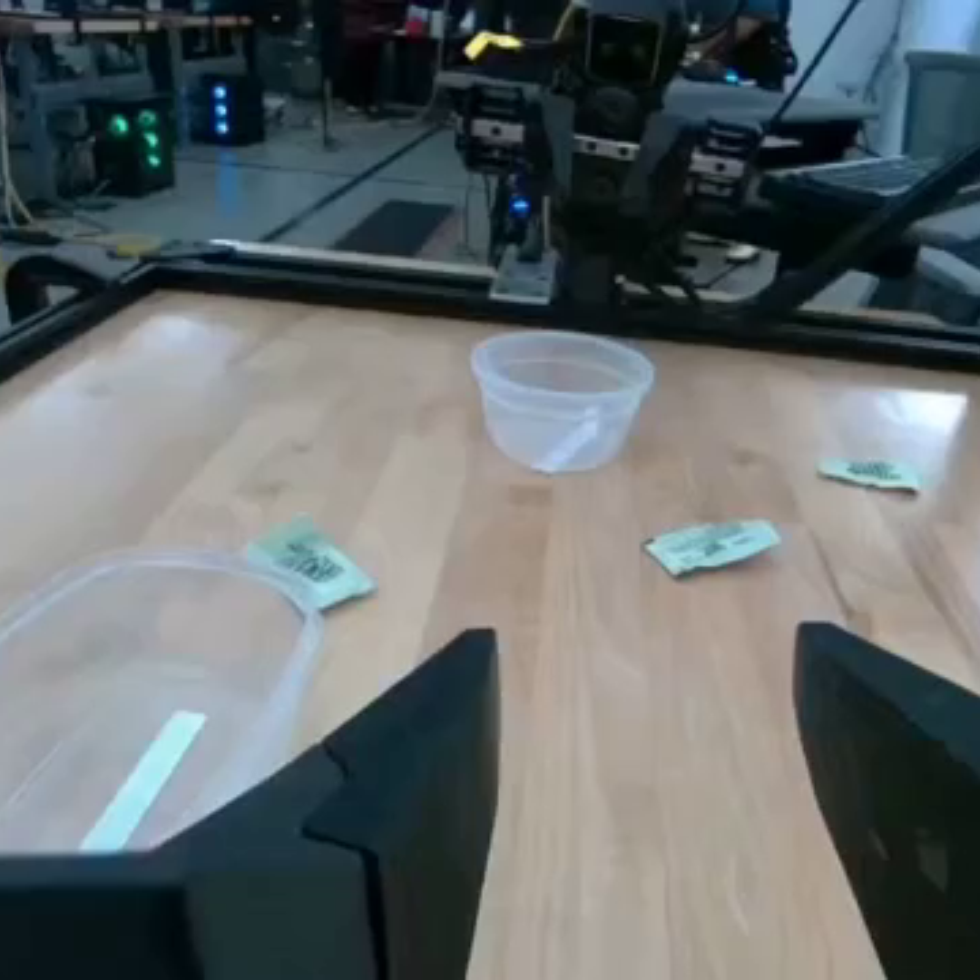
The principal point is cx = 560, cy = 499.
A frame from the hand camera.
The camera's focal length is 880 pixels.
Could you work out the 3D offset from the gripper's fingertips to the pale green packet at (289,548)? Three numbers please, in millimeters, along the camera axes: x right, y down, z forward.
[-139, 4, 310]
